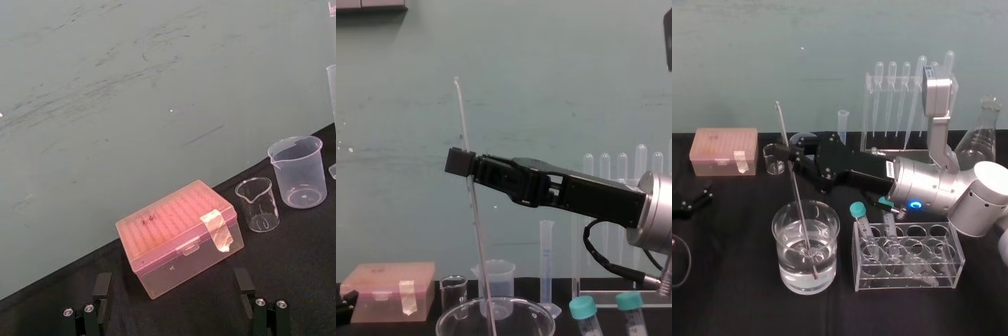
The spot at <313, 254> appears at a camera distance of 28.2cm.
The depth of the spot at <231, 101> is 69.5cm.
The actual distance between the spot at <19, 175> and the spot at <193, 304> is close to 46.5cm.
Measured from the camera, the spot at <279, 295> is 26.2cm away.
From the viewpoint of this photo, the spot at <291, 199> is 34.9cm away.
